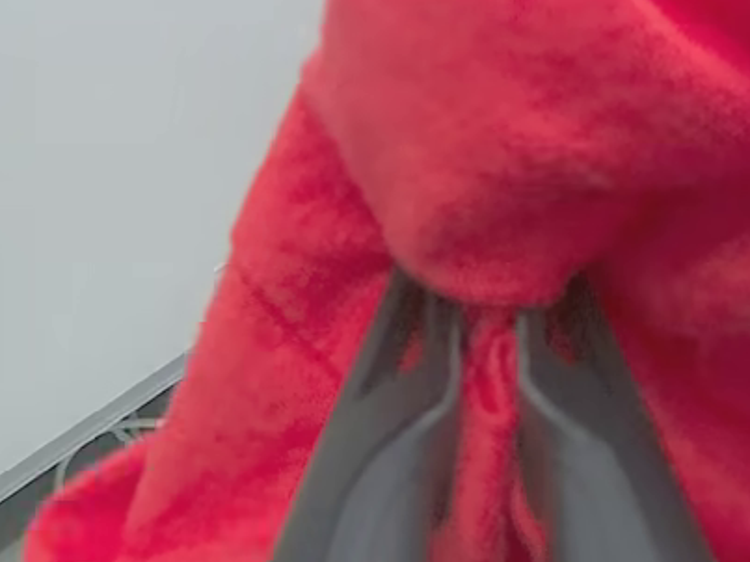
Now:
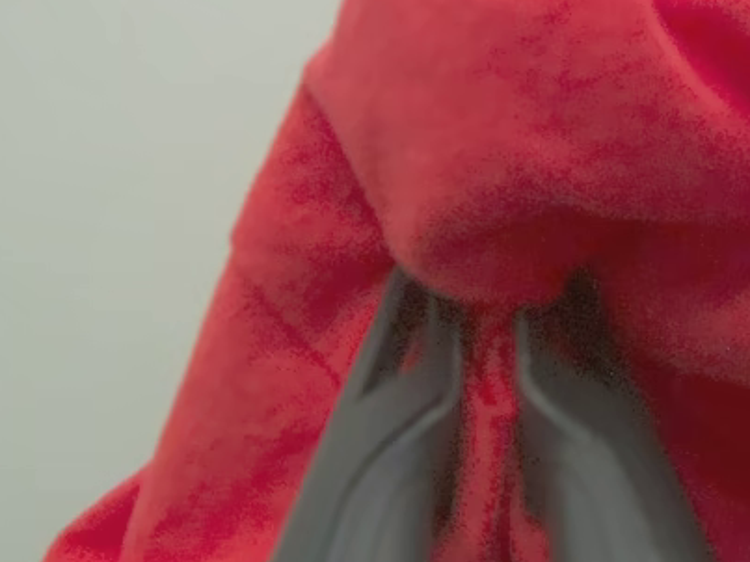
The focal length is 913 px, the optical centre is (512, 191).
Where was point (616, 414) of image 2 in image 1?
on the gripper
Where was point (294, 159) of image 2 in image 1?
on the gripper
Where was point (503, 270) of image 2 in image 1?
moved
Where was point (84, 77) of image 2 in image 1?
out of view
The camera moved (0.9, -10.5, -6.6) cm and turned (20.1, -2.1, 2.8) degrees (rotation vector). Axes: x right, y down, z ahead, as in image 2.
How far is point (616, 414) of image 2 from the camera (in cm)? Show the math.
In image 1: it moves with the camera, so can't triangulate
Depth ≈ 7.5 cm
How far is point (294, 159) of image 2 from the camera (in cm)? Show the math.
In image 1: it moves with the camera, so can't triangulate
Depth ≈ 10.3 cm
